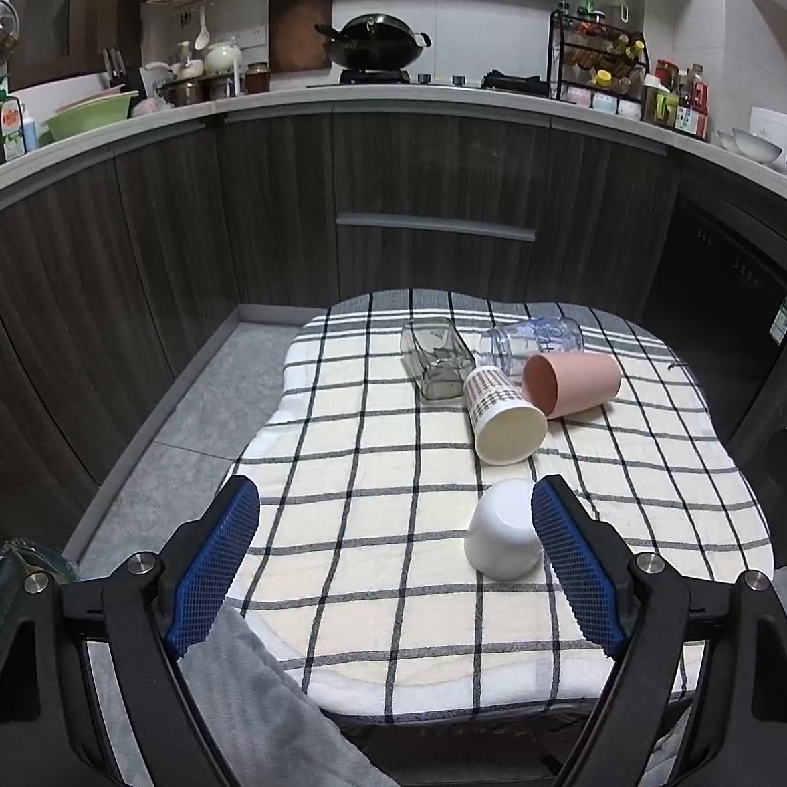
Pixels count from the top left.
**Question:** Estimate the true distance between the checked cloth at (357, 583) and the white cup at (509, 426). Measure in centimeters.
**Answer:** roughly 19.5 centimeters

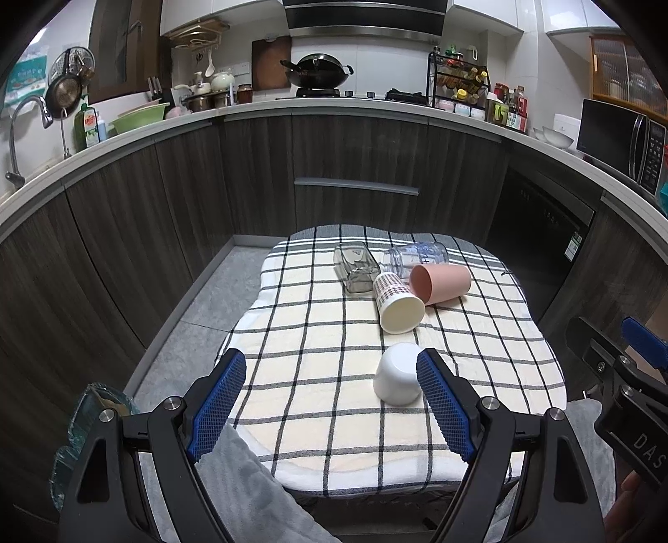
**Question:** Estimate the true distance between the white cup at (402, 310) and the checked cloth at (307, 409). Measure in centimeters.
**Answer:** roughly 19.7 centimeters

